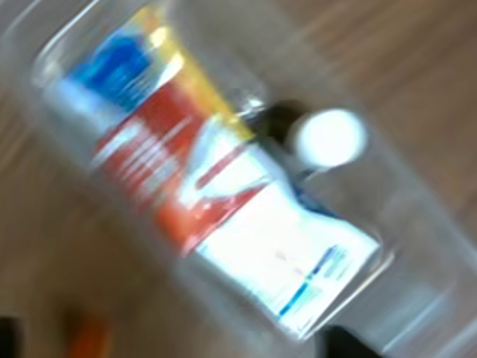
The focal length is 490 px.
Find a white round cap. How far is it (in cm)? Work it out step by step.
Location: (327, 135)
Edges: (293, 150), (364, 126)
Size in pixels = sqrt((364 - 293)^2 + (150 - 126)^2) = 75 px
Physical size: about 3.8 cm
Distance = focal length * physical size / size in pixels = 490 * 3.8 / 75 = 24.8 cm
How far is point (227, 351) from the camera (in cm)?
37.6
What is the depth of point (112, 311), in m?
0.37
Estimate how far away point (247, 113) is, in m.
0.36
